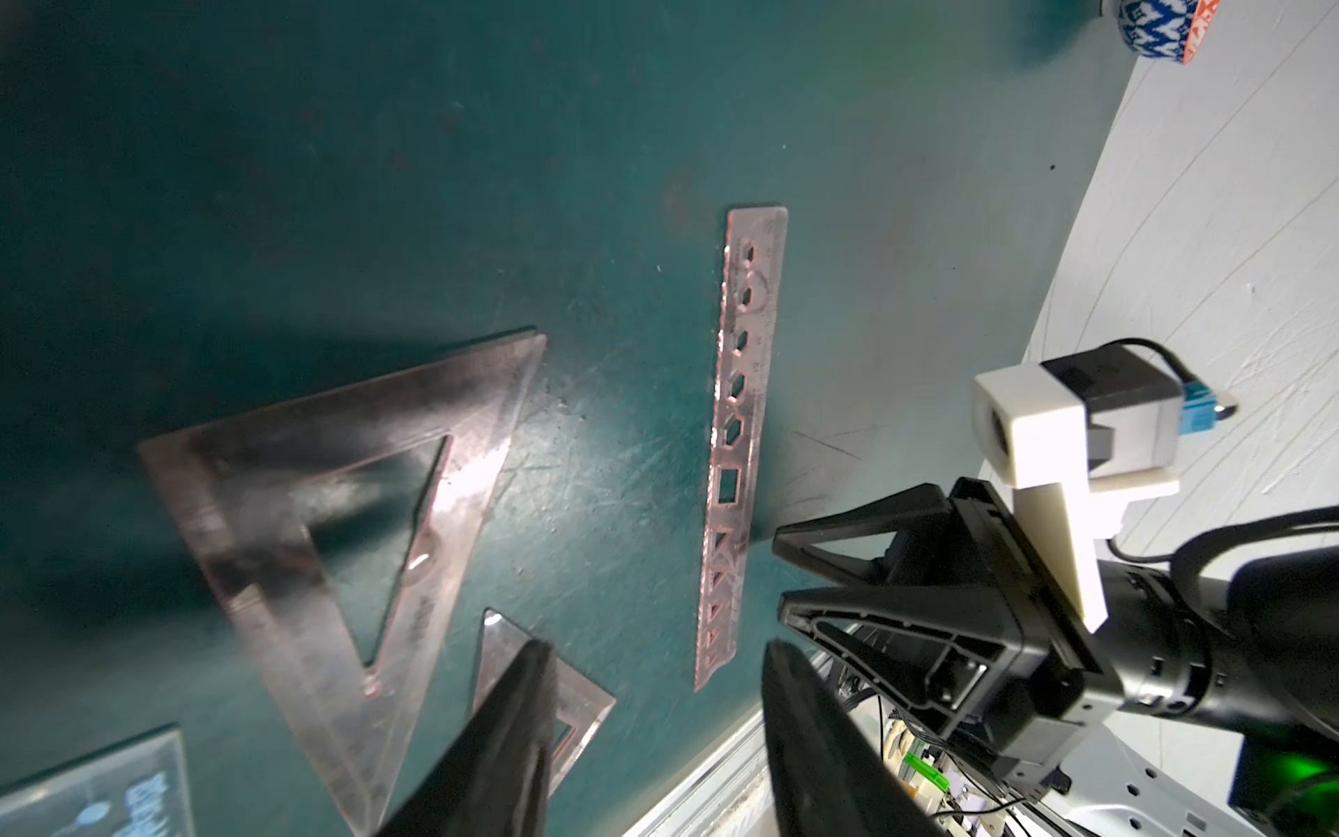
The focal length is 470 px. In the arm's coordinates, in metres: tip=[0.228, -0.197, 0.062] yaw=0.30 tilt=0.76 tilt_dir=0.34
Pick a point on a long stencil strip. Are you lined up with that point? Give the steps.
Long stencil strip: at (740, 449)
Where the gripper would land if it went straight down: (533, 538)
Gap right in the image ≈ 0.091 m
Gap up in the image ≈ -0.010 m (as if seen from straight overhead; perspective puts the point's pixel above the landing spot)
Image right, in the arm's axes = (cos(yaw), sin(yaw)) = (cos(0.30), sin(0.30)) = (0.955, 0.296)
Image up, in the arm's axes = (-sin(yaw), cos(yaw)) = (-0.296, 0.955)
Move = gap right · image right + gap up · image up = 0.091 · (0.955, 0.296) + (-0.010) · (-0.296, 0.955) = (0.090, 0.017) m
New position = tip + move = (0.228, -0.197) + (0.090, 0.017) = (0.318, -0.180) m
Distance to move = √(0.090² + 0.017²) = 0.092 m
Lined up (within 0.02 m)? 0.092 ≥ 0.02, so no
